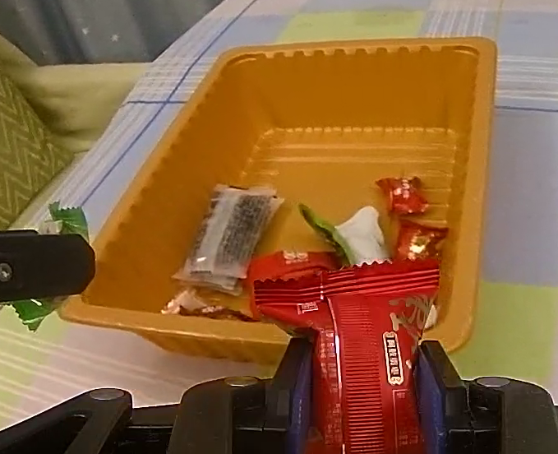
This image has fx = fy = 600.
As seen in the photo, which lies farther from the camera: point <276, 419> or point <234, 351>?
point <234, 351>

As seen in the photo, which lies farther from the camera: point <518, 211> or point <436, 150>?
point <436, 150>

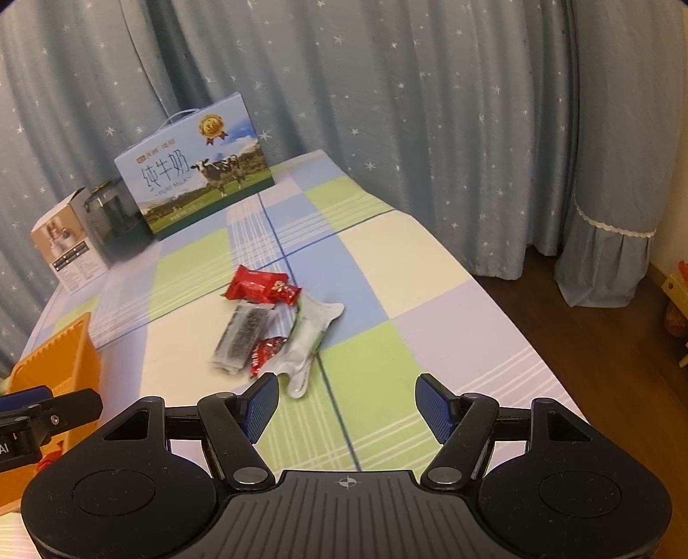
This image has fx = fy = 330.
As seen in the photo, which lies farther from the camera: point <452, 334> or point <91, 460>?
point <452, 334>

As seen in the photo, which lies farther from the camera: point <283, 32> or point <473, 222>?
point <473, 222>

